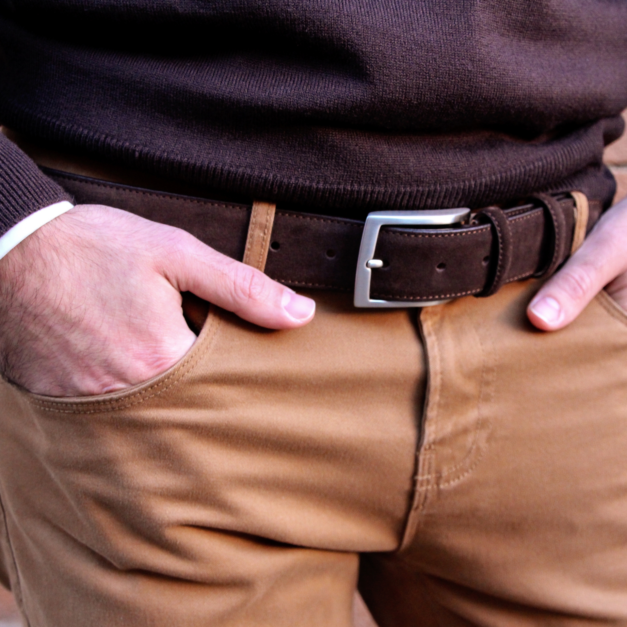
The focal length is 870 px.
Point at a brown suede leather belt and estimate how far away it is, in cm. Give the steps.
Pixel: (393, 250)
Edges: (47, 172), (563, 258)
Size in pixels = sqrt((563 - 47)**2 + (258 - 172)**2) = 523 px
Physical size ~ 23.4 cm
Distance from the camera = focal length * physical size / size in pixels = 870 * 23.4 / 523 = 38.9 cm
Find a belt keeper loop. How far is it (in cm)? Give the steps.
Pixel: (502, 249)
Edges: (497, 291), (499, 207)
Size in pixels = sqrt((499 - 497)**2 + (291 - 207)**2) = 84 px
Physical size ~ 3.8 cm
Distance from the camera = focal length * physical size / size in pixels = 870 * 3.8 / 84 = 39.4 cm
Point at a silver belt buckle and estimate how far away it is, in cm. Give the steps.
Pixel: (372, 244)
Edges: (354, 302), (461, 207)
Size in pixels = sqrt((461 - 354)**2 + (302 - 207)**2) = 143 px
Physical size ~ 6.3 cm
Distance from the camera = focal length * physical size / size in pixels = 870 * 6.3 / 143 = 38.3 cm
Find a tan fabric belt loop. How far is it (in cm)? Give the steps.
Pixel: (259, 234)
Edges: (254, 267), (265, 202)
Size in pixels = sqrt((265 - 254)**2 + (267 - 202)**2) = 66 px
Physical size ~ 2.9 cm
Distance from the camera = focal length * physical size / size in pixels = 870 * 2.9 / 66 = 38.2 cm
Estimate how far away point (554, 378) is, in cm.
42.5
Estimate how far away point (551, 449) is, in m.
0.423
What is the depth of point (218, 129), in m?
0.387
